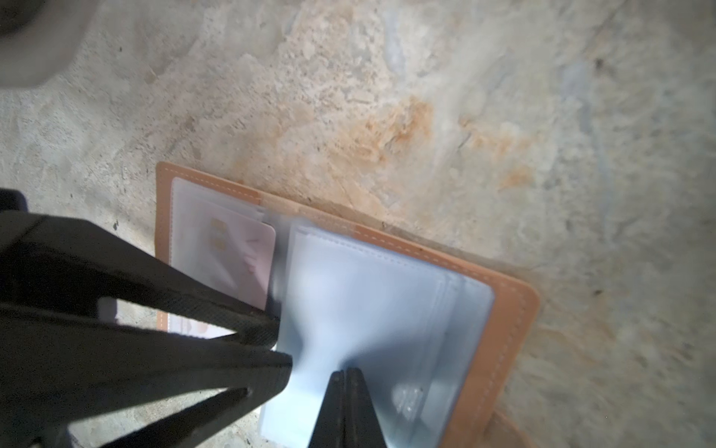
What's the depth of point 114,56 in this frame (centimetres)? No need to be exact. 14
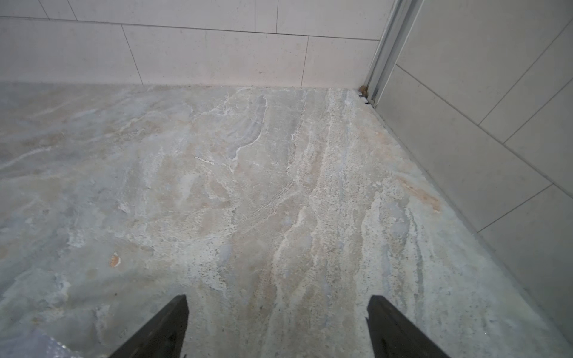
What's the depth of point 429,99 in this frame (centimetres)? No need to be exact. 33
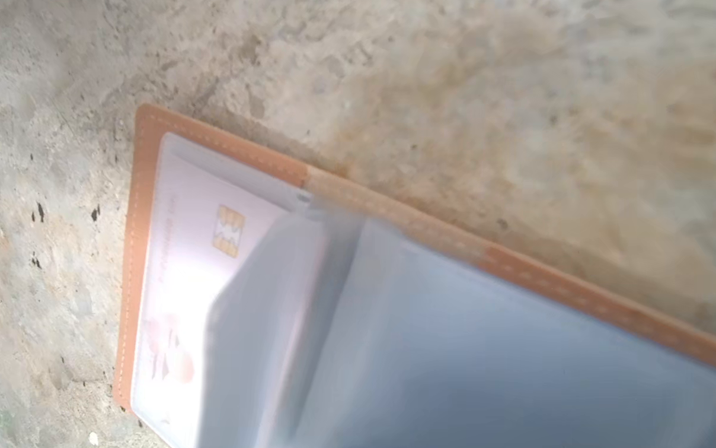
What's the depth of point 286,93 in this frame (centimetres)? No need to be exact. 10
